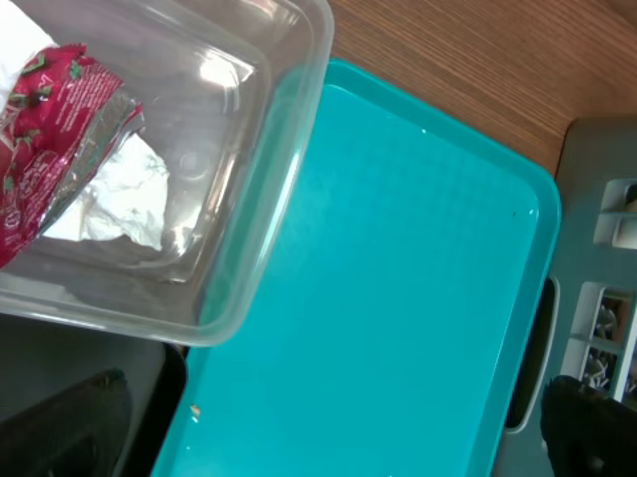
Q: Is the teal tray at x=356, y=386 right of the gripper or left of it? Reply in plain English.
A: The teal tray at x=356, y=386 lies to the gripper's right.
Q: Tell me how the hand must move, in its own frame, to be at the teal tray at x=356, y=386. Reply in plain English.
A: The hand-frame displacement from the fingertips to the teal tray at x=356, y=386 is 14 millimetres to the right, 195 millimetres down and 197 millimetres forward.
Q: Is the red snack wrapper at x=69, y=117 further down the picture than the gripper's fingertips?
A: Nope.
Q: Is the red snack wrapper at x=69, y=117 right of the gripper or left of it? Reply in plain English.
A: The red snack wrapper at x=69, y=117 lies to the gripper's left.
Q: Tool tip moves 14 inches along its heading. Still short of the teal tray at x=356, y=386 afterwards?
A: nope
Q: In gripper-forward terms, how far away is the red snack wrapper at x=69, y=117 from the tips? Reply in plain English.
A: For the fingertips to be even with the red snack wrapper at x=69, y=117, the arm must advance 146 millimetres.
